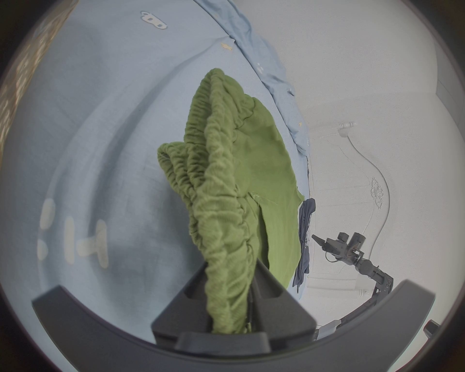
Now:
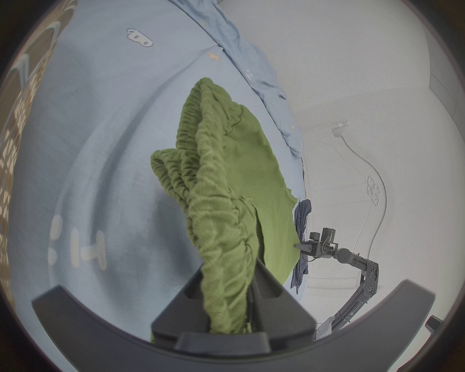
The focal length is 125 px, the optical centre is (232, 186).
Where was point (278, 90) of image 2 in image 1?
[288, 86]
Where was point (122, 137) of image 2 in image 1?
[133, 114]
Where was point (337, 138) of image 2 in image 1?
[343, 138]
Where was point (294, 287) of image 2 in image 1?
[295, 286]
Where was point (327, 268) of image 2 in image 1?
[329, 268]
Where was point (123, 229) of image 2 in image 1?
[129, 219]
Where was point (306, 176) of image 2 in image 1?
[310, 175]
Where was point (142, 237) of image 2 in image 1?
[151, 229]
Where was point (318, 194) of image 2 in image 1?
[322, 194]
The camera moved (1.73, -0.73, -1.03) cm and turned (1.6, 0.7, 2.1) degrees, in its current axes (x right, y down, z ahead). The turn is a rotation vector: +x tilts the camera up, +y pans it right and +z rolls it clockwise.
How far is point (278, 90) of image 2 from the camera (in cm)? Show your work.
Match in image 1: (288, 86)
Lens distortion: too large to triangulate
Estimated depth ≈ 48.4 cm
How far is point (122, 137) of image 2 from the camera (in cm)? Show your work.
Match in image 1: (133, 114)
Lens distortion: too large to triangulate
Estimated depth ≈ 8.0 cm
